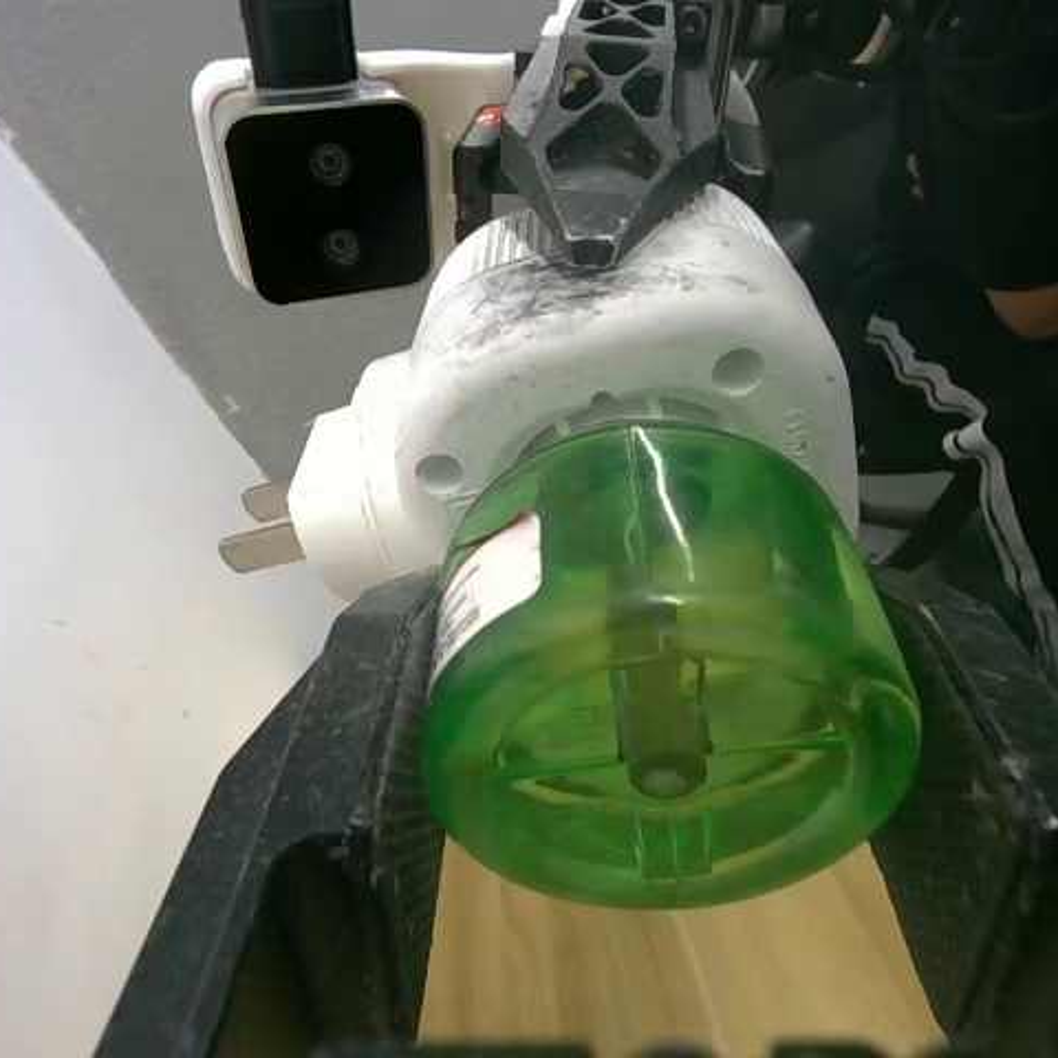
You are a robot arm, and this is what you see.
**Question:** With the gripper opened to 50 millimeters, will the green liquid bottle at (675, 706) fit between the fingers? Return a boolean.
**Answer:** True

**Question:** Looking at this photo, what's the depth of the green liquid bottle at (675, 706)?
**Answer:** 6.7 centimeters

